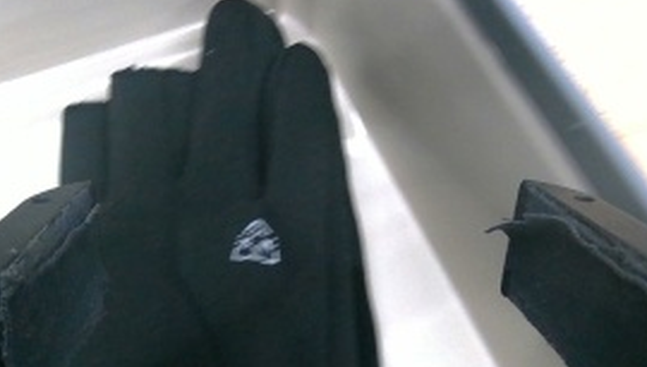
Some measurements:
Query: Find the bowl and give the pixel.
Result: Can't see any bowl
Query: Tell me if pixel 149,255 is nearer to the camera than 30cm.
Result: Yes
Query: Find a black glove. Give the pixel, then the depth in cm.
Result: 240,229, 18.0cm
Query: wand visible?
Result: No
